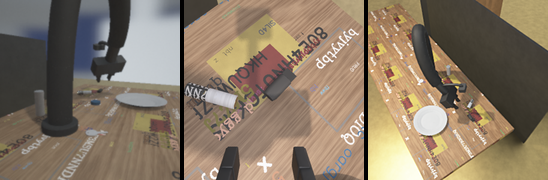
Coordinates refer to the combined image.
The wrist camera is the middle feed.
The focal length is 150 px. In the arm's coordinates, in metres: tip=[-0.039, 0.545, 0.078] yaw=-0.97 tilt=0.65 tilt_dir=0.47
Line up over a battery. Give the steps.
Battery: at (210, 95)
Spot straight below the gripper: (259, 144)
Offset right in the image ≈ -0.063 m
Offset up in the image ≈ 0.062 m
Image right, in the arm's axes = (cos(yaw), sin(yaw)) = (cos(-0.97), sin(-0.97)) = (0.565, -0.825)
Image up, in the arm's axes = (-sin(yaw), cos(yaw)) = (0.825, 0.565)
Move = offset right · image right + offset up · image up = -0.063 · (0.565, -0.825) + 0.062 · (0.825, 0.565) = (0.016, 0.087) m
Goal = tip + move = (-0.039, 0.545) + (0.016, 0.087) = (-0.023, 0.632) m
Distance to move = √(0.016² + 0.087²) = 0.088 m
Lined up before the move (within 0.02 m)? 0.088 ≥ 0.02, so no
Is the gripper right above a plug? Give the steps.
Plug: at (279, 84)
Spot straight below the gripper: (259, 144)
Offset right in the image ≈ 0.026 m
Offset up in the image ≈ 0.078 m
Image right, in the arm's axes = (cos(yaw), sin(yaw)) = (cos(-0.97), sin(-0.97)) = (0.565, -0.825)
Image up, in the arm's axes = (-sin(yaw), cos(yaw)) = (0.825, 0.565)
Move = offset right · image right + offset up · image up = 0.026 · (0.565, -0.825) + 0.078 · (0.825, 0.565) = (0.079, 0.023) m
Goal = tip + move = (-0.039, 0.545) + (0.079, 0.023) = (0.040, 0.568) m
Distance to move = √(0.079² + 0.023²) = 0.082 m
Lined up (within 0.02 m)? 0.082 ≥ 0.02, so no
